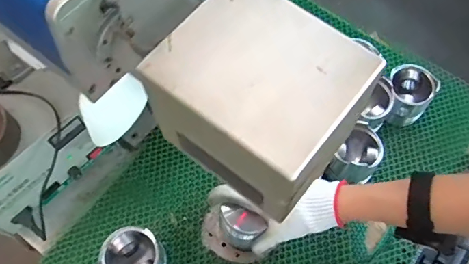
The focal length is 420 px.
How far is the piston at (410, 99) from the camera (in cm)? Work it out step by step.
Edge pixels: (407, 63), (407, 126)
Actual size ≈ 10.3 cm
Apparent size = 126 − 63 = 63 px
Distance = focal length × actual size / apparent size = 420 × 10.3 / 63 = 68.7 cm
